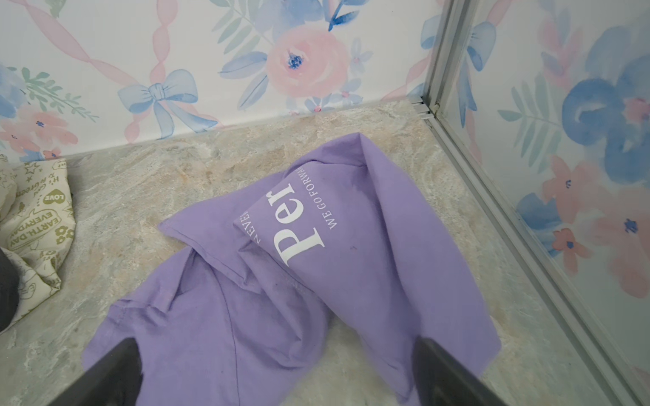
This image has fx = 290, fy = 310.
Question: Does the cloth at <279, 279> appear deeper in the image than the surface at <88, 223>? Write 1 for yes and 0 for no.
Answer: 0

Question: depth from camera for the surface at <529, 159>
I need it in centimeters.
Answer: ~41.9 cm

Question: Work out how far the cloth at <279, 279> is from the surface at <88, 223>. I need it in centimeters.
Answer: ~32.5 cm

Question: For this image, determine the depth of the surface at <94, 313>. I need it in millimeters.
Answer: ~312 mm

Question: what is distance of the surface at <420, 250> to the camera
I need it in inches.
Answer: ~11.5 in

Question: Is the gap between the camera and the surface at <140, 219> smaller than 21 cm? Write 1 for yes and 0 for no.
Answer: 0

